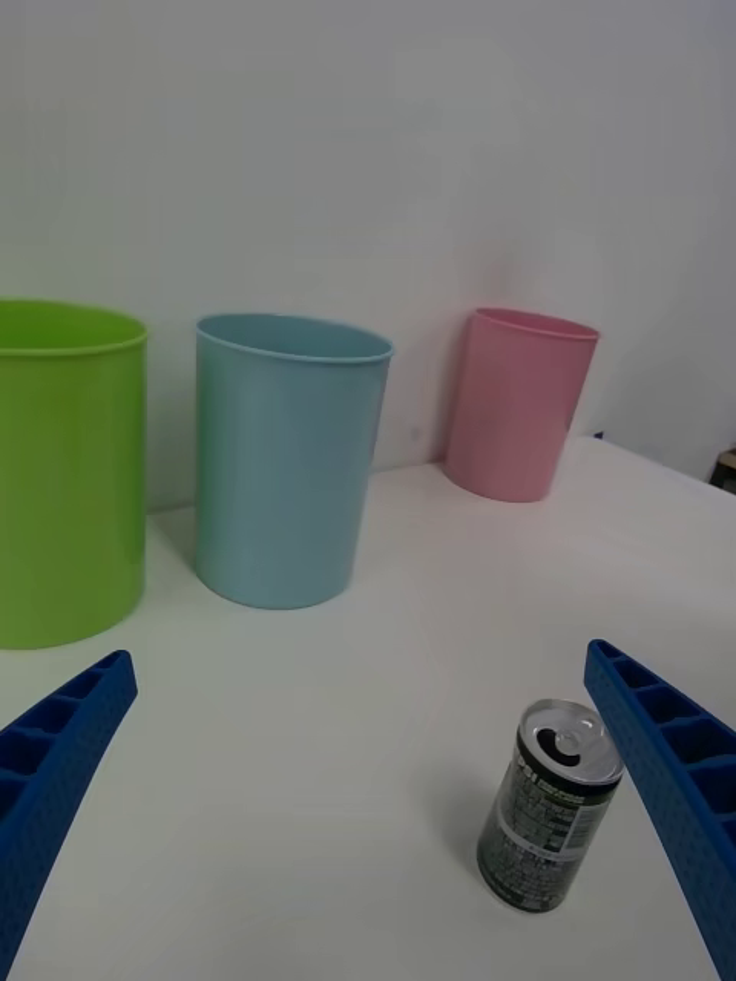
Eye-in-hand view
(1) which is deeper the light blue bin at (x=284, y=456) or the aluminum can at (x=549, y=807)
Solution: light blue bin
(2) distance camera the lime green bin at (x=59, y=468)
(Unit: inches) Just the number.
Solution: 15.3
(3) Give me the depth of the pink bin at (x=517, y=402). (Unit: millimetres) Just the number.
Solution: 740
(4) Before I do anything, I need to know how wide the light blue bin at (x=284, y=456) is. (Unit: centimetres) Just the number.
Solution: 14.5
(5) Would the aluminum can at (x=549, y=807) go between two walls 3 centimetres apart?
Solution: no
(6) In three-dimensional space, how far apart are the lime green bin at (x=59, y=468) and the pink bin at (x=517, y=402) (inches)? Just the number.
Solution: 20.9
